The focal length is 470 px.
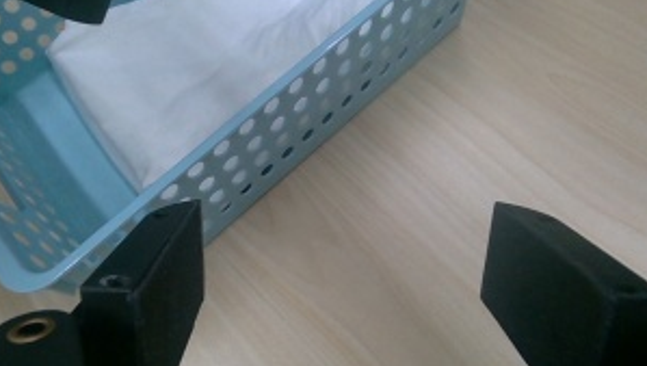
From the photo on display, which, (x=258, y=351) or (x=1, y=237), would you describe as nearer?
(x=1, y=237)

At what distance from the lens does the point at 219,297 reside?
252 millimetres

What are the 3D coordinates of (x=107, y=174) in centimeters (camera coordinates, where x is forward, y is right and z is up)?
(29.0, -13.7, 0.6)

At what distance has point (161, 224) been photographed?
8.8cm

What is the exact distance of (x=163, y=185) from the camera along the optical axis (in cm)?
19.0

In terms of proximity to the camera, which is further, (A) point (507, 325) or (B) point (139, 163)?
(B) point (139, 163)

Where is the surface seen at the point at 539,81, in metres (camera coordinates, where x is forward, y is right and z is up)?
(0.289, 0.129, 0.061)

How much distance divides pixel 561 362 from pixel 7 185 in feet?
0.86

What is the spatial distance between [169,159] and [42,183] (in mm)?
89

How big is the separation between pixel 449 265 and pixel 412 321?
0.04m

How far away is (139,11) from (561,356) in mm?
324

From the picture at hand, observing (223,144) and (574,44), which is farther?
(574,44)

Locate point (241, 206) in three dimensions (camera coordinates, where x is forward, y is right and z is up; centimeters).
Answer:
(26.2, -4.6, -1.3)

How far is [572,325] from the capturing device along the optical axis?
76 mm

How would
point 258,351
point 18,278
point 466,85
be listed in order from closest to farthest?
point 18,278 → point 258,351 → point 466,85

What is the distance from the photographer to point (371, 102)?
0.29m

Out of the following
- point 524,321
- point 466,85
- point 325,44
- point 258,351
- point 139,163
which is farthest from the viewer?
point 466,85

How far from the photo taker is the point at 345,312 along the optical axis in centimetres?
24.2

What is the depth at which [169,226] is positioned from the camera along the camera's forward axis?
3.43 inches

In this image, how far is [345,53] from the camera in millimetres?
230

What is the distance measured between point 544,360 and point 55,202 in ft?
0.91

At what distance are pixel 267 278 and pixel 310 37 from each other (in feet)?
0.45

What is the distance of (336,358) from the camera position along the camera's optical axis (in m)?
0.23
